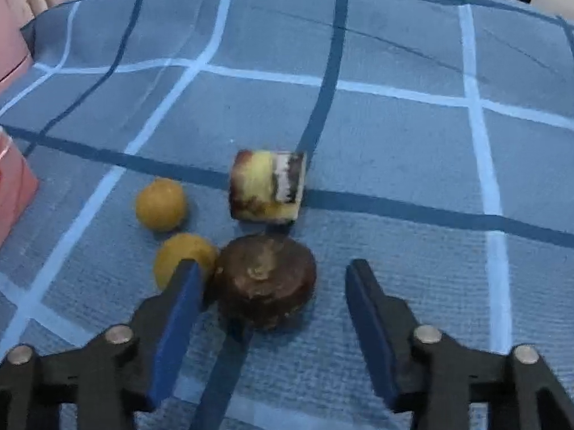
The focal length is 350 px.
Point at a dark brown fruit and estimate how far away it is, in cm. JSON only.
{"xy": [266, 280], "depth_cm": 11.8}
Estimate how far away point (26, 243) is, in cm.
16.3
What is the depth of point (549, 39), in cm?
19.7
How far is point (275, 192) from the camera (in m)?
0.142
